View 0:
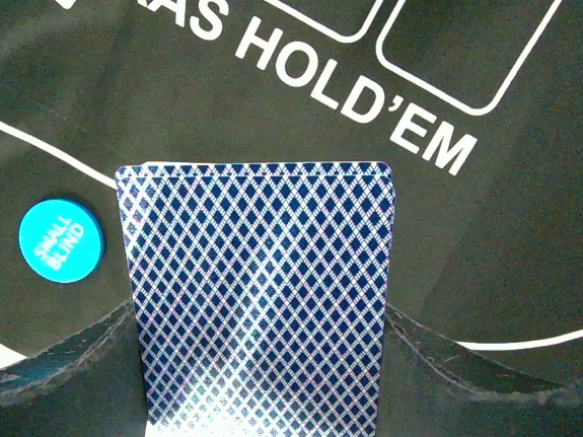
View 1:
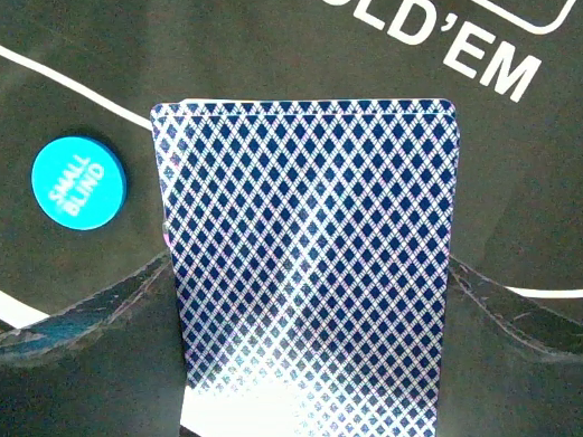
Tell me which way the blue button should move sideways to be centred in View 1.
Right
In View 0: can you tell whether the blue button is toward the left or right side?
Left
